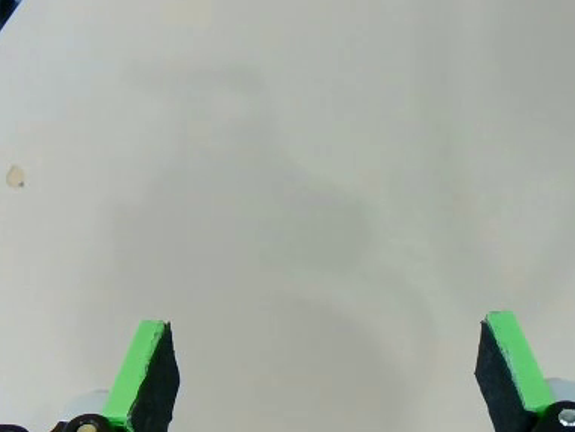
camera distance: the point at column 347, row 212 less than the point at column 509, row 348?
no
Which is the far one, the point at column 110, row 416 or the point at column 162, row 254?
the point at column 162, row 254
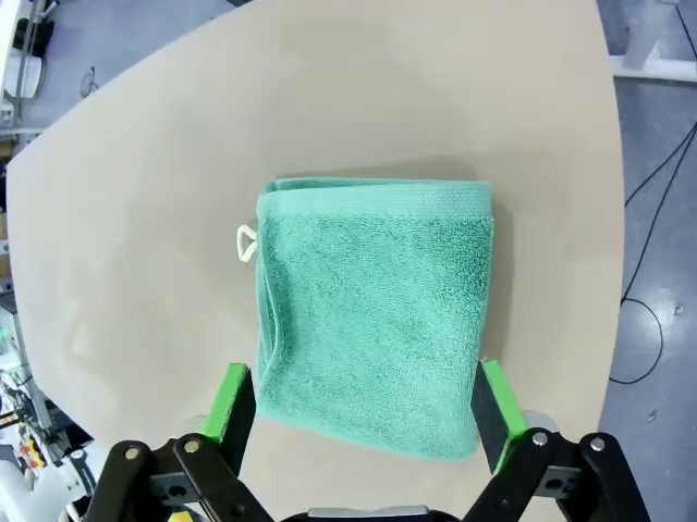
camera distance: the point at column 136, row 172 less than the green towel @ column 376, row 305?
no
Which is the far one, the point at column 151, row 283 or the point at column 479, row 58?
the point at column 151, row 283
